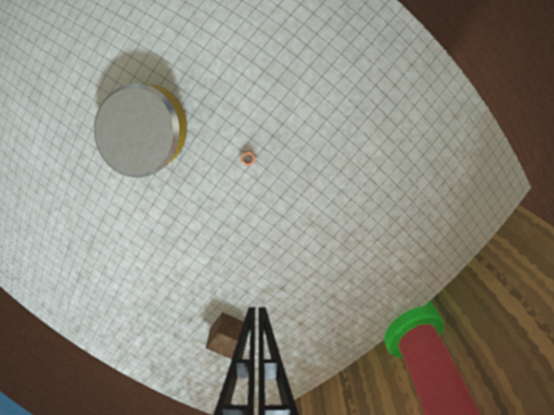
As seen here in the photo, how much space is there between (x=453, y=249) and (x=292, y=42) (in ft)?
0.98

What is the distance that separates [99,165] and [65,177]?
0.05 meters

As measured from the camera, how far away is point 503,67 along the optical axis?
0.90 meters

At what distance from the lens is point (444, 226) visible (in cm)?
30.3

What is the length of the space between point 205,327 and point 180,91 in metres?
0.29

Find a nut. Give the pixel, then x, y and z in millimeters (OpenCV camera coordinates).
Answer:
[247,153], at (-26, -50, 260)

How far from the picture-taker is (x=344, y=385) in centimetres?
48.7

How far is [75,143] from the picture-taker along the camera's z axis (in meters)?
0.25

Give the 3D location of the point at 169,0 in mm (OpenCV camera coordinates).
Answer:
(-95, -193, 207)

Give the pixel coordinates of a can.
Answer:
[140,129]

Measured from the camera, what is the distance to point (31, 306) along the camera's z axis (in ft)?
1.11

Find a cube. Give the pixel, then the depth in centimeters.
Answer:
[224,335], 30.6 centimeters

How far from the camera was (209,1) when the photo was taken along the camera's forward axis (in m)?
0.21

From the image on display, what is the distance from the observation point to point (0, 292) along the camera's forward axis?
1.29 meters

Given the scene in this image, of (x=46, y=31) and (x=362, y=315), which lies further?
(x=362, y=315)

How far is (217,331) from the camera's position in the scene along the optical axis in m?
0.31

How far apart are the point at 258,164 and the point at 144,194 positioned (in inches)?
4.84

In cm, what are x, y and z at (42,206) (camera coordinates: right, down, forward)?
(-29.0, -0.5, 27.7)

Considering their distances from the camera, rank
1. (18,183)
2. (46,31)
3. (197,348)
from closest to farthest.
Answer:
(46,31) → (18,183) → (197,348)

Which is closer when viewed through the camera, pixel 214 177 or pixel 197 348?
pixel 214 177
